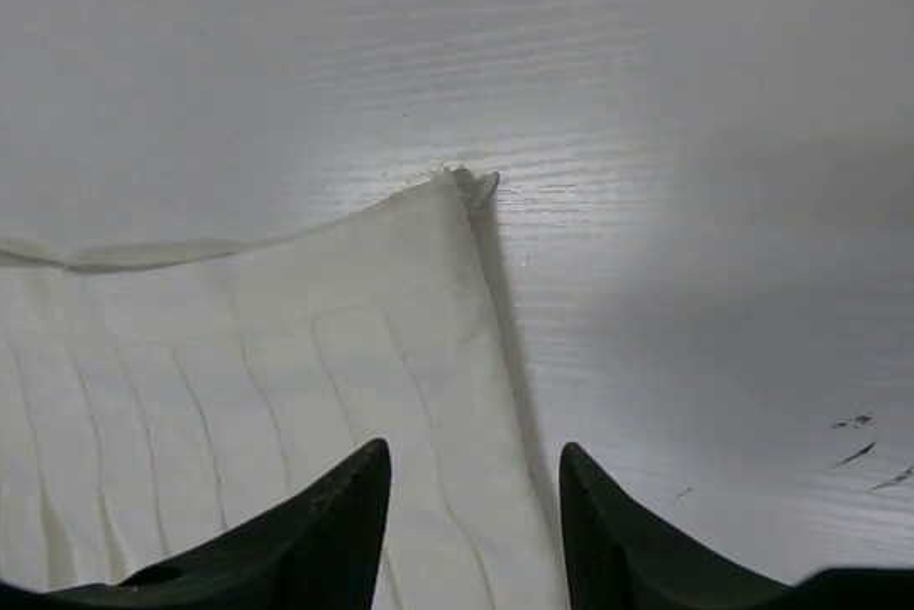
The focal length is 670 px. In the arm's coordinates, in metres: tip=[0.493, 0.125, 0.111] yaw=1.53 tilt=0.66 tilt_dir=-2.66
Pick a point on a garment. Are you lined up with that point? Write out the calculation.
Garment: pixel (139, 400)
Where the gripper would land if lowered vertically: (578, 352)
Gap right in the image ≈ -0.209 m
Gap up in the image ≈ -0.044 m
Image right, in the arm's axes = (cos(yaw), sin(yaw)) = (cos(1.53), sin(1.53)) = (0.041, 0.999)
Image up, in the arm's axes = (-sin(yaw), cos(yaw)) = (-0.999, 0.041)
Move = gap right · image right + gap up · image up = -0.209 · (0.041, 0.999) + (-0.044) · (-0.999, 0.041) = (0.035, -0.211) m
New position = tip + move = (0.493, 0.125) + (0.035, -0.211) = (0.528, -0.086) m
Length of the move = √(0.035² + (-0.211)²) = 0.214 m
Lined up (within 0.02 m)? 0.214 ≥ 0.02, so no
